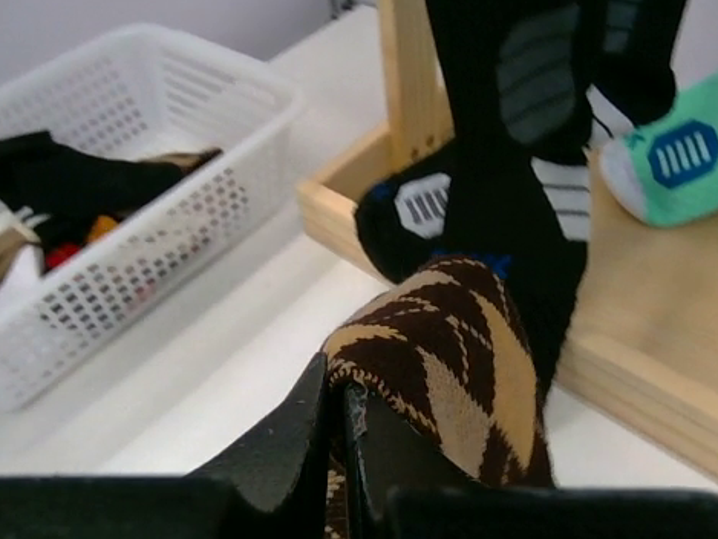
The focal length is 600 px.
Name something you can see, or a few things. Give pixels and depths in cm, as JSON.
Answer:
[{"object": "brown-tan argyle sock", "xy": [460, 356], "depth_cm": 13.8}]

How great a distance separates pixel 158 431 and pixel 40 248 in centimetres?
20.1

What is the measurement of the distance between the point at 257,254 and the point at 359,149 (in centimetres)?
11.9

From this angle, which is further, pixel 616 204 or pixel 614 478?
pixel 616 204

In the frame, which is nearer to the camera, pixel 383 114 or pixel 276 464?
pixel 276 464

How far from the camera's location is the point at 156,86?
591mm

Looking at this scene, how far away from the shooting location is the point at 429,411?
0.125 meters

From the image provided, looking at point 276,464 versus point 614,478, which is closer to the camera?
point 276,464

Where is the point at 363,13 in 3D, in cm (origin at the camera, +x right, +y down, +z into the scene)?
(0.6, -32.7, 77.0)

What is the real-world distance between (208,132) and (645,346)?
417 mm

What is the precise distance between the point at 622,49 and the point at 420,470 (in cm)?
29.1

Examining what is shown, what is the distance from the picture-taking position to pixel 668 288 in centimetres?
41.3

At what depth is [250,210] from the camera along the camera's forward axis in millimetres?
485

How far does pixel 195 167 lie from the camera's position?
53.6 centimetres

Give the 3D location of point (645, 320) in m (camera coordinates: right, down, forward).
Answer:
(0.190, 0.034, 0.397)

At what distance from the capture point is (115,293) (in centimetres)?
41.3

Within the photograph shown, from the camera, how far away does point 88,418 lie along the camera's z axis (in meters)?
0.405

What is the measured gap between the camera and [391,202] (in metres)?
0.374
